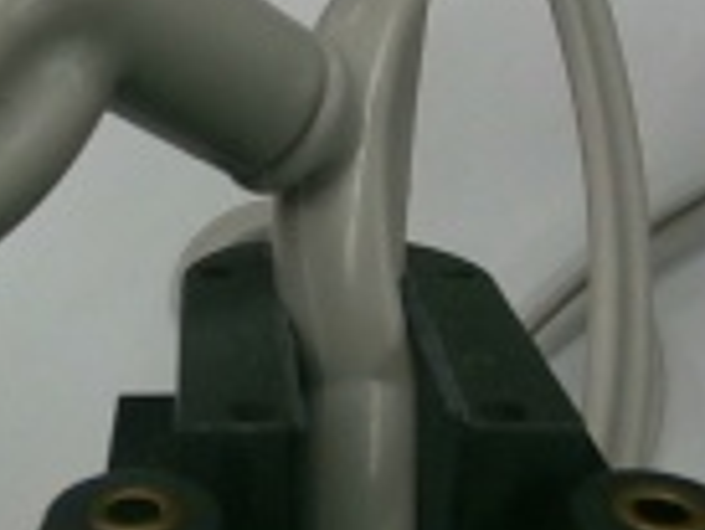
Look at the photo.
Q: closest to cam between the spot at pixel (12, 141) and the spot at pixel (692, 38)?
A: The spot at pixel (12, 141)
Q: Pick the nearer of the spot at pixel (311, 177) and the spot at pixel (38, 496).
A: The spot at pixel (311, 177)
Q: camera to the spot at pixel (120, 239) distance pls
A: About 0.323m
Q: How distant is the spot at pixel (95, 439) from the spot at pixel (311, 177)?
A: About 0.219m
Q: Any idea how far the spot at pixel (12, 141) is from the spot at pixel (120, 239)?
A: About 0.263m
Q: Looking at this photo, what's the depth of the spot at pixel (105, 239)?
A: About 0.322m
